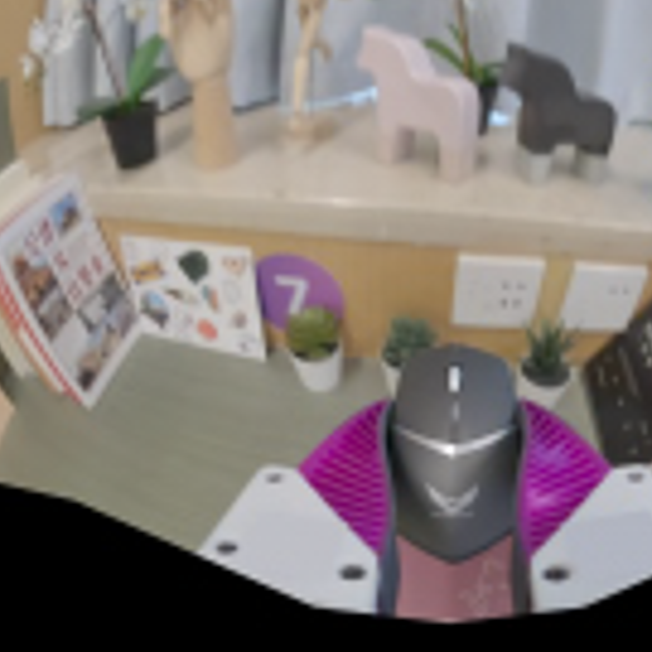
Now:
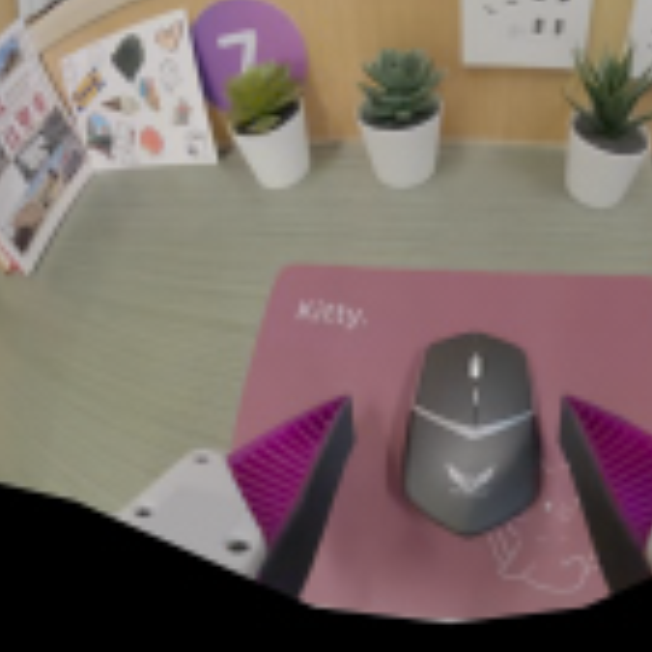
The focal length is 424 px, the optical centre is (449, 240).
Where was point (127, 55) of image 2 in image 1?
[193, 263]
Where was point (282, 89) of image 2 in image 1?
[330, 332]
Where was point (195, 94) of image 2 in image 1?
[253, 310]
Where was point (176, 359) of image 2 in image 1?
hidden
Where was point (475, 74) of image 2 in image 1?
[459, 332]
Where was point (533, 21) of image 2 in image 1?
[500, 300]
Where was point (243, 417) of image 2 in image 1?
hidden
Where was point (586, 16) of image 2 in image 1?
[535, 297]
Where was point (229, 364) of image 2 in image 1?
hidden
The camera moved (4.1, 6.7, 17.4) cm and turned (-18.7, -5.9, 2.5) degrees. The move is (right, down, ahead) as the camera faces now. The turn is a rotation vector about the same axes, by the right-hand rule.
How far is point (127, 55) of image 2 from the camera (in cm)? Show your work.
Match in image 1: (193, 263)
Lens distortion: too large to triangulate
Depth ≈ 27.3 cm
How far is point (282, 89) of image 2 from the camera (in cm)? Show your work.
Match in image 1: (330, 332)
Lens distortion: too large to triangulate
Depth ≈ 27.7 cm
